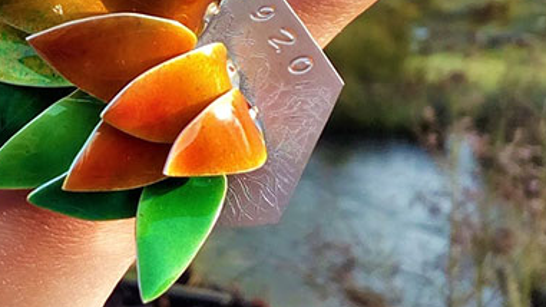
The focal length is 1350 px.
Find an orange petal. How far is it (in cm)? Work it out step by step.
Location: (111, 49)
Opposite edges: (40, 56), (197, 39)
Apparent size = sqrt((197 - 40)^2 + (56 - 39)^2) = 158 px
Real size ≈ 2.2 cm
Depth = focal length * real size / apparent size = 1350 * 2.2 / 158 = 18.8 cm
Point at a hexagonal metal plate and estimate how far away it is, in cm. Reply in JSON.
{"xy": [273, 88], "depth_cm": 20.6}
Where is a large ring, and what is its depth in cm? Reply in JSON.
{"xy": [139, 91], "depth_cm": 18.9}
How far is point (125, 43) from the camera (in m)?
0.192
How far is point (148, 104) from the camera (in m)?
0.190
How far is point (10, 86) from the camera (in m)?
0.200
